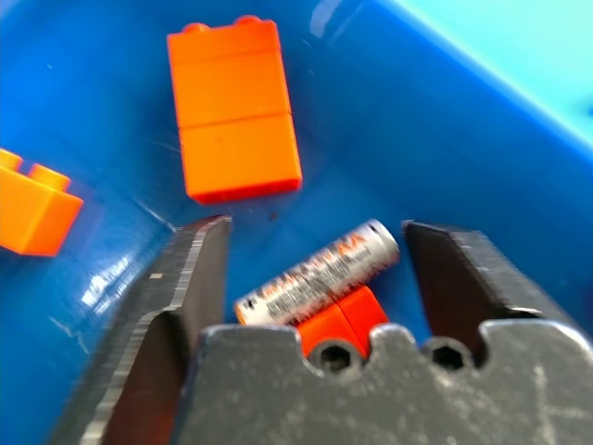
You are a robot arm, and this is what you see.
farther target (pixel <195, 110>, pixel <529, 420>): Pixel <195, 110>.
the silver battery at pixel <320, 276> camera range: 11.3 cm.
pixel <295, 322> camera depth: 11.5 cm.
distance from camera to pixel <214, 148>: 10.8 cm.
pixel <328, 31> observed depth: 12.5 cm.
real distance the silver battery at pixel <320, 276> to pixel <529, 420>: 6.9 cm.
